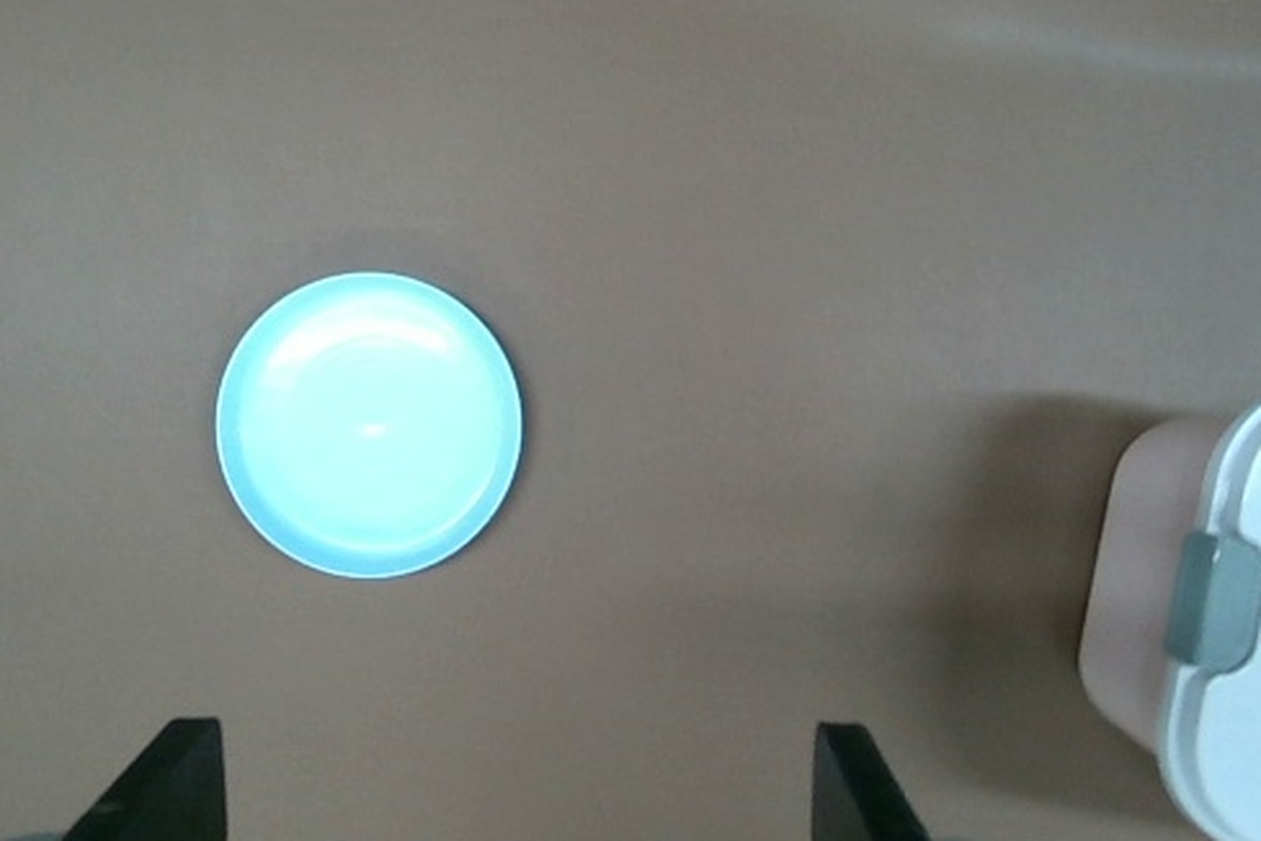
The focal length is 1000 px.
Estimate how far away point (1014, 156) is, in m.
0.626
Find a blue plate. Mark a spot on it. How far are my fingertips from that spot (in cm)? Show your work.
Where the fingertips would meet: pixel (517, 778), depth ≈ 16.4 cm
Blue plate: pixel (370, 401), depth ≈ 62.1 cm
Ahead = object depth − fingertip depth = 62.1 − 16.4 = 45.7 cm
Right of the fingertips ≈ -12.0 cm
Down from the fingertips ≈ -6.2 cm
Distance = √(ahead² + right² + down²) = √(45.7² + (-12.0)² + (-6.2)²) = 47.7 cm
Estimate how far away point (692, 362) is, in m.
0.626
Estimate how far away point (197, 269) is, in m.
0.623
